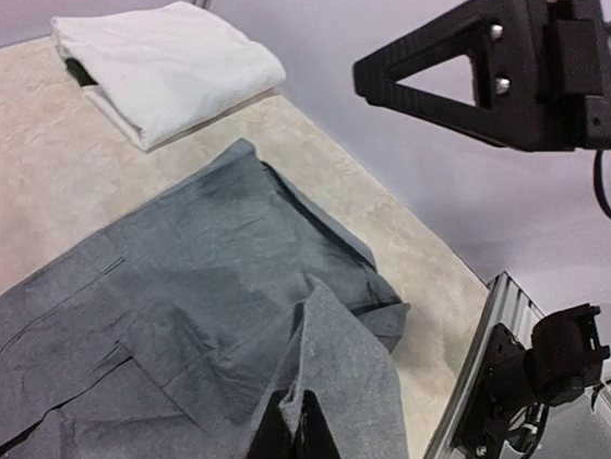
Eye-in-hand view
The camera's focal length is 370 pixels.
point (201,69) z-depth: 432 mm
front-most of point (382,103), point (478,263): point (382,103)
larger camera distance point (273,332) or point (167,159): point (167,159)
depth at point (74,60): 366 mm
